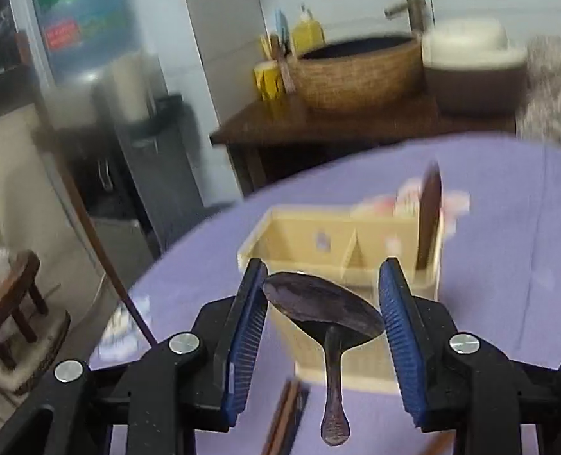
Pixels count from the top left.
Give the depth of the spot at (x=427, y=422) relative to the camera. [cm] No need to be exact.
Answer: 7 cm
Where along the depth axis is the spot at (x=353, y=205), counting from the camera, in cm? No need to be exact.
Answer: 58 cm
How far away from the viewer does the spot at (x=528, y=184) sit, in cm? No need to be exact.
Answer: 49 cm
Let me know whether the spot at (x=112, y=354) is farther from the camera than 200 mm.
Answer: yes
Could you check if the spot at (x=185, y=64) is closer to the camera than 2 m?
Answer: yes
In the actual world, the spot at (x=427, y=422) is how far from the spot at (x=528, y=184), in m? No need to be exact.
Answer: 0.54 m
